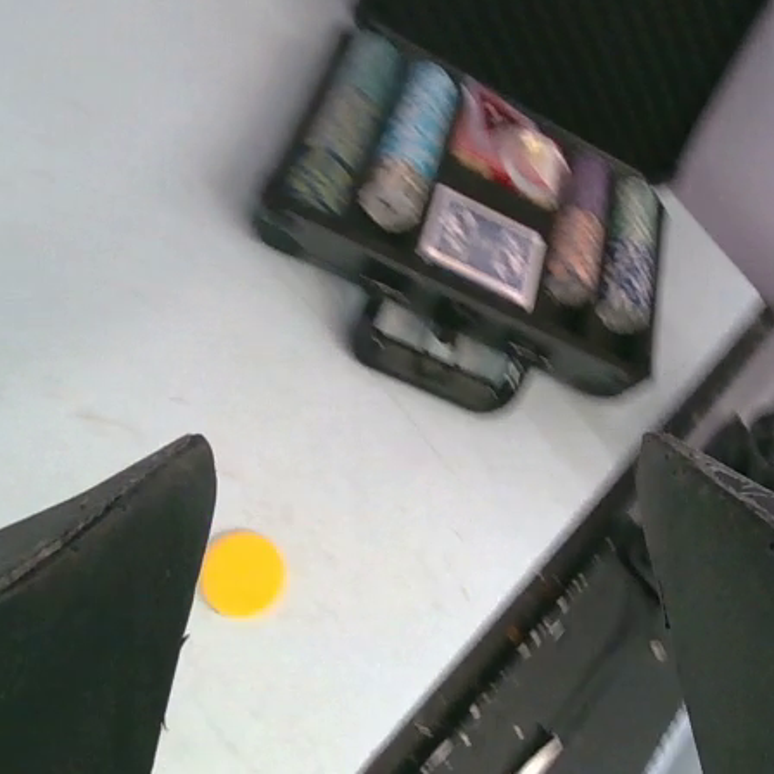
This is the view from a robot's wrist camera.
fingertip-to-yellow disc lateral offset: 113 millimetres to the left
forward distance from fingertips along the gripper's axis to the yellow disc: 106 millimetres
